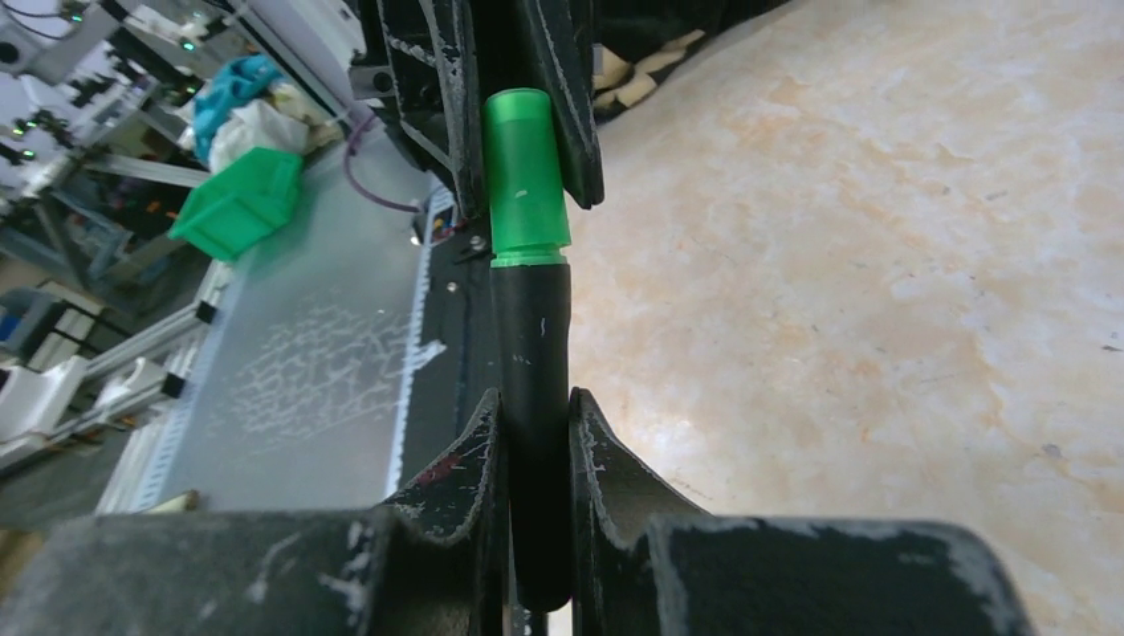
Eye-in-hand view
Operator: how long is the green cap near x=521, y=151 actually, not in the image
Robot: About 3.5 cm
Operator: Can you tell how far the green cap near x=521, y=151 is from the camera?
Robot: About 11.3 cm
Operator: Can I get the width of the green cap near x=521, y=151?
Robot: About 1.4 cm
